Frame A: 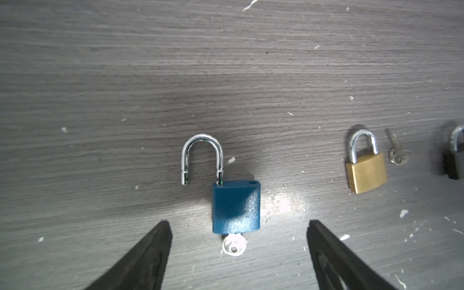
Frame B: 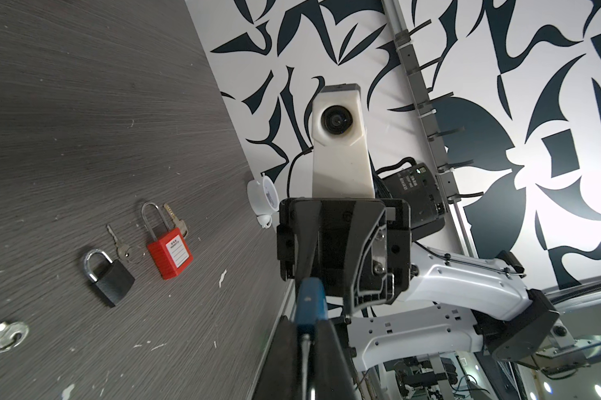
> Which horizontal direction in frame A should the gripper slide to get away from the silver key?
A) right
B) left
B) left
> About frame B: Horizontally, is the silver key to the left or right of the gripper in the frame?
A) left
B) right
A) left
